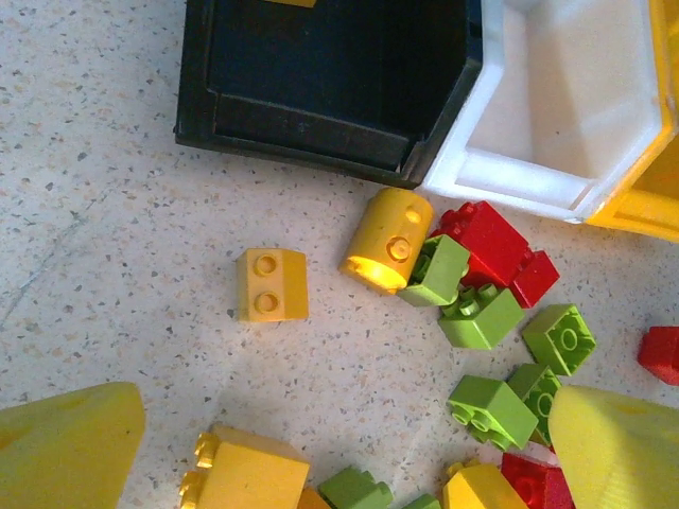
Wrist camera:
Query: Find the black bin. Give the pixel, then the depth in cm.
Result: column 319, row 118, 18.3 cm
Query: Locate a yellow lego with one point.
Result: column 273, row 284
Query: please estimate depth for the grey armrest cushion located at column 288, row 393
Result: not in this picture
Query: Find the white bin. Give the pixel, then the depth in cm.
Result: column 509, row 175, 22.4 cm
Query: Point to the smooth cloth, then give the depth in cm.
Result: not in view
Query: Next: the surface at column 255, row 301 or the surface at column 622, row 15, which is closer to the camera?
Result: the surface at column 255, row 301
